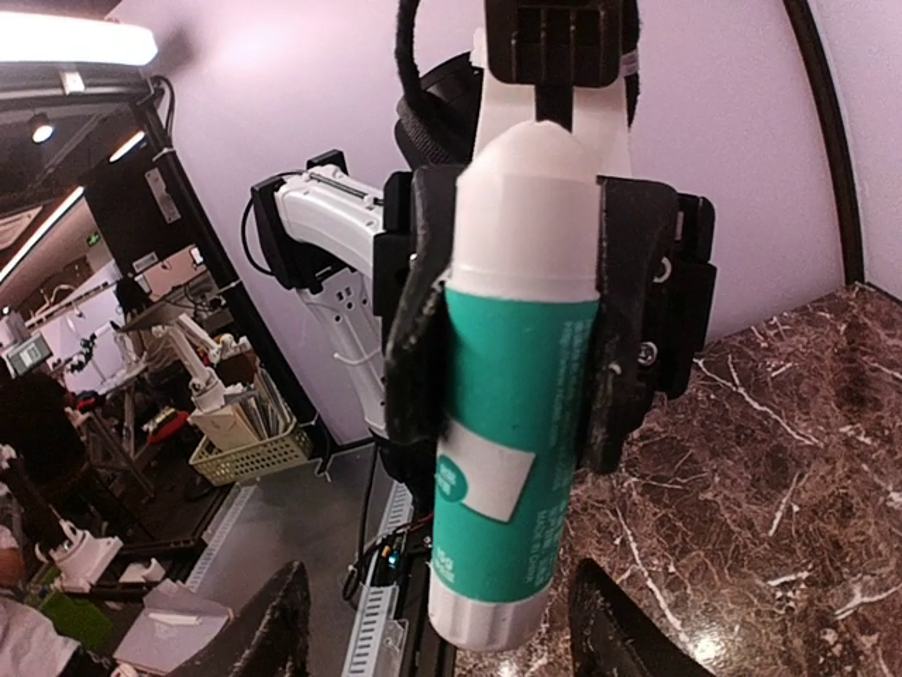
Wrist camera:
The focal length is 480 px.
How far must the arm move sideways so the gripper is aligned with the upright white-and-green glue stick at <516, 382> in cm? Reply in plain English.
It's 1.0cm to the right.

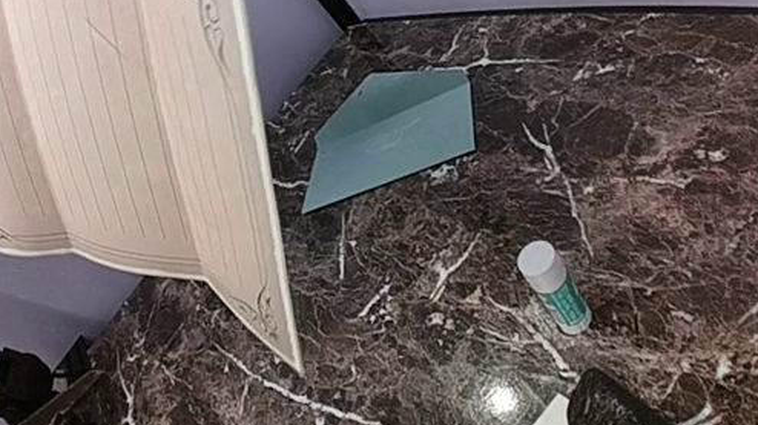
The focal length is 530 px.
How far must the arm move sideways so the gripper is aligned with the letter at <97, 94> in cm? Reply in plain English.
It's 11.0cm to the left.

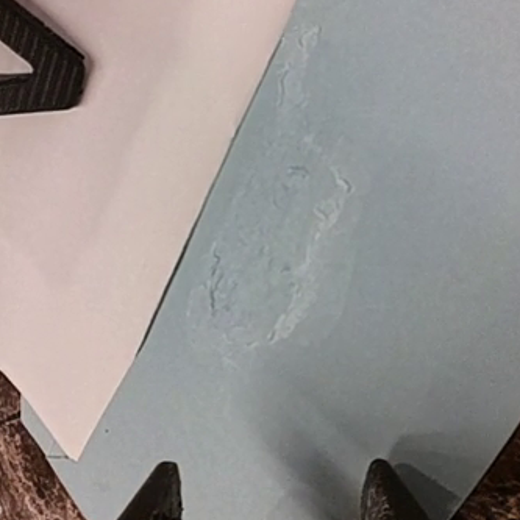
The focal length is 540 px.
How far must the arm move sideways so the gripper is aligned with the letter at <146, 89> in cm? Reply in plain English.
It's 3.5cm to the left.

